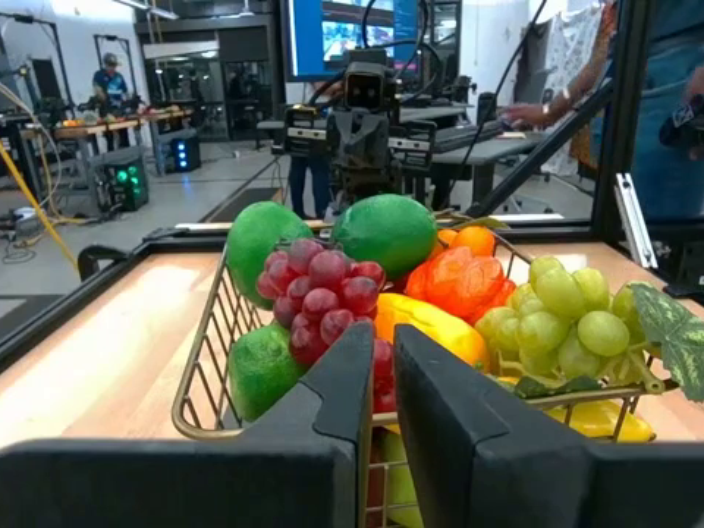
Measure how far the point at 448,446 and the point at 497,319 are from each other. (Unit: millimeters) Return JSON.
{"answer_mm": 203}
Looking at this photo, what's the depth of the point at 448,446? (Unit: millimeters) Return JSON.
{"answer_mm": 69}
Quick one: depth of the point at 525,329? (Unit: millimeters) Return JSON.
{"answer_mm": 219}
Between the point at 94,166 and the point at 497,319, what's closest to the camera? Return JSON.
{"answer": "point at 497,319"}
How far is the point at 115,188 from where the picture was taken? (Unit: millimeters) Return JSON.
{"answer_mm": 4144}
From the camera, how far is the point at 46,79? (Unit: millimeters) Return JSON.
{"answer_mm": 4116}
